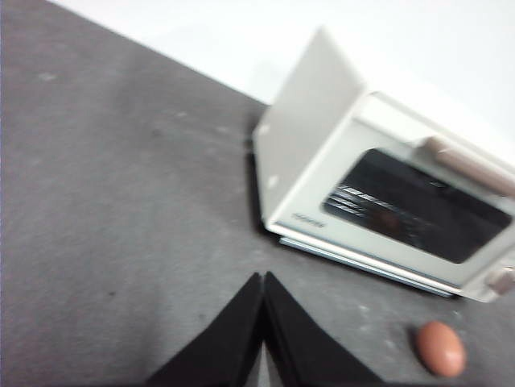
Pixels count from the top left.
Comparing distances from the fingertips to the egg and to the tan handle, the shorter one belongs to the tan handle.
